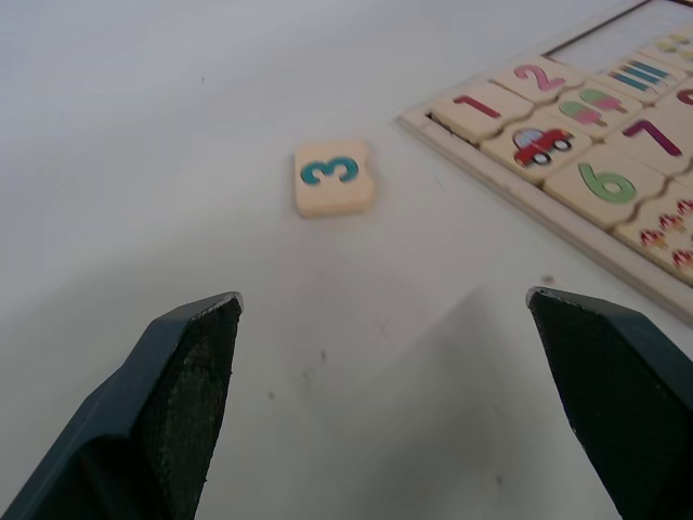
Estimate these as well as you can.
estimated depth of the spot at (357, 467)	9.8 cm
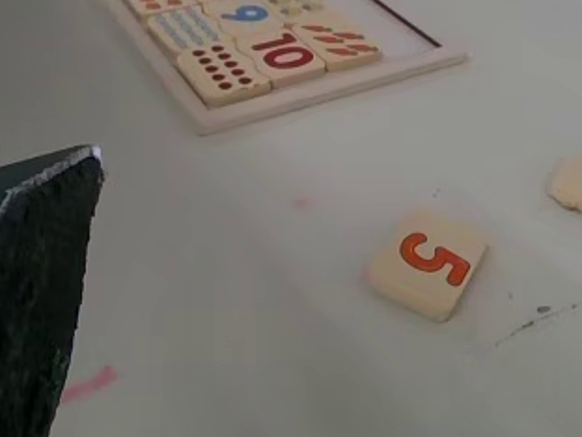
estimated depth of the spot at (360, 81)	29.5 cm
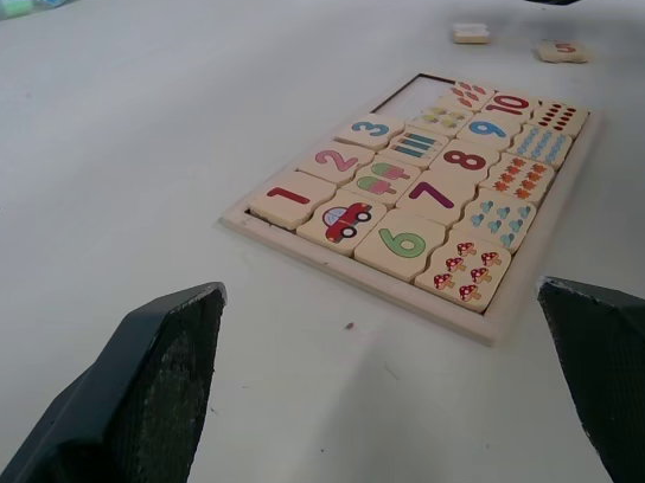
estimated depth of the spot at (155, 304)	8.0 cm
